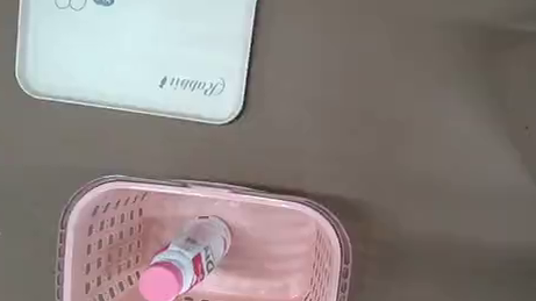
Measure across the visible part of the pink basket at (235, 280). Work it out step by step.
True size ≈ 29.7 cm
Endpoints: (59, 259), (347, 294)
Size in pixels = √((347 - 59)² + (294 - 259)²) = 290 px
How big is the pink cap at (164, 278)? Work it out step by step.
True size ≈ 4.1 cm
Endpoints: (145, 298), (176, 267)
Size in pixels = √((176 - 145)² + (298 - 267)²) = 44 px
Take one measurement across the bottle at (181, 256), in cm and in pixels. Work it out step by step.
True size ≈ 5.3 cm
Endpoints: (169, 243), (203, 280)
Size in pixels = √((203 - 169)² + (280 - 243)²) = 50 px
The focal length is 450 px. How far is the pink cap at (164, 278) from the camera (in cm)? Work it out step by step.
Depth = focal length × true size / size in pixels = 450 × 4.1 / 44 = 41.9 cm
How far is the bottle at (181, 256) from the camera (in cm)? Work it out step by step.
Depth = focal length × true size / size in pixels = 450 × 5.3 / 50 = 47.7 cm
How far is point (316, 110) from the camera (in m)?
0.61
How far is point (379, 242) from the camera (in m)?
0.63
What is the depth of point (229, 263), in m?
0.64
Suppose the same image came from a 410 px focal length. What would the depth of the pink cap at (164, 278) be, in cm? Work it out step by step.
Depth = focal length × true size / size in pixels = 410 × 4.1 / 44 = 38.2 cm
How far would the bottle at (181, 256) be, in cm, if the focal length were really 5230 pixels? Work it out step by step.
Depth = focal length × true size / size in pixels = 5230 × 5.3 / 50 = 554.4 cm
